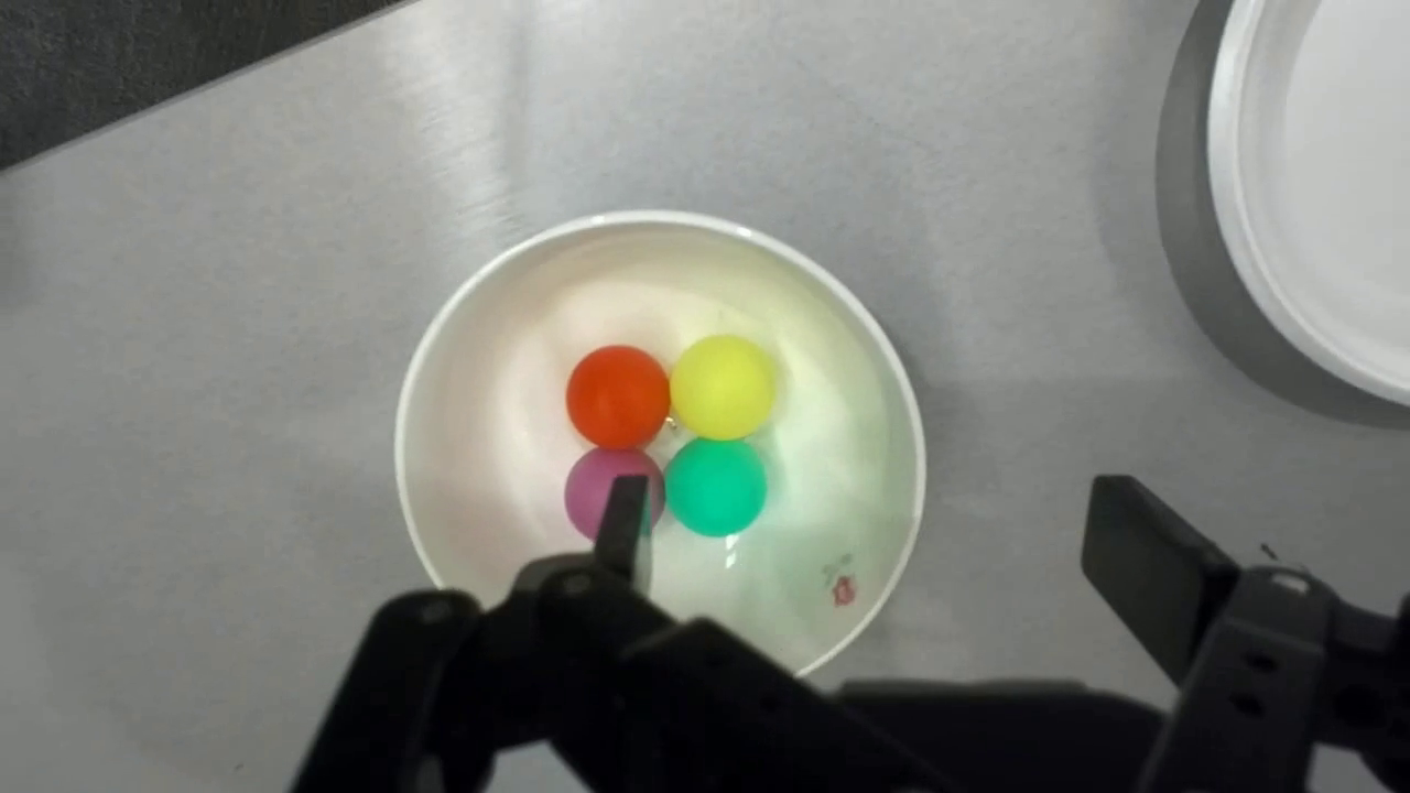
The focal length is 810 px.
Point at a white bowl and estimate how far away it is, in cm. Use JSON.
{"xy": [648, 279], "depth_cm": 30.4}
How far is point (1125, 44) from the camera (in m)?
0.29
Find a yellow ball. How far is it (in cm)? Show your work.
Pixel: (722, 376)
Opposite edges: (722, 335), (722, 440)
Size in pixels = 440 - 335 = 105 px
Actual size ≈ 3.8 cm
Distance from the camera = focal length * actual size / size in pixels = 810 * 3.8 / 105 = 29.3 cm
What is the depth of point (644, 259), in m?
0.29
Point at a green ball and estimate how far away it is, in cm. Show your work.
Pixel: (717, 488)
Opposite edges: (665, 487), (766, 487)
Size in pixels = 766 - 665 = 101 px
Actual size ≈ 3.8 cm
Distance from the camera = focal length * actual size / size in pixels = 810 * 3.8 / 101 = 30.5 cm
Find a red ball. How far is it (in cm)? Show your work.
Pixel: (619, 387)
Opposite edges: (566, 397), (669, 397)
Size in pixels = 669 - 566 = 103 px
Actual size ≈ 3.8 cm
Distance from the camera = focal length * actual size / size in pixels = 810 * 3.8 / 103 = 29.9 cm
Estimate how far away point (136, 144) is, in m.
0.32
